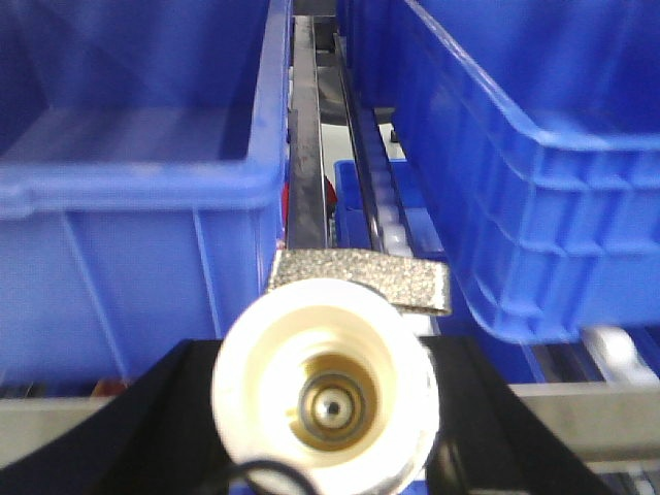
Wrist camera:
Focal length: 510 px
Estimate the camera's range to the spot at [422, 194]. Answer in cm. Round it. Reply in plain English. I'd estimate 54 cm.
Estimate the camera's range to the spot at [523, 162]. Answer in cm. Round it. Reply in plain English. I'd estimate 30 cm.
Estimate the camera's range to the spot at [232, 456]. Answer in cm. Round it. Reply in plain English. I'd estimate 8 cm.
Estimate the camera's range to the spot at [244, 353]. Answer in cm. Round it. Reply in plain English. I'd estimate 9 cm.
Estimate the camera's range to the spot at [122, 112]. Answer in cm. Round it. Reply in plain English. I'd estimate 66 cm.
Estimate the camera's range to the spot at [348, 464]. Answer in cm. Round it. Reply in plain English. I'd estimate 8 cm.
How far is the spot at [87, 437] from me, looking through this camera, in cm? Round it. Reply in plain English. About 7 cm.
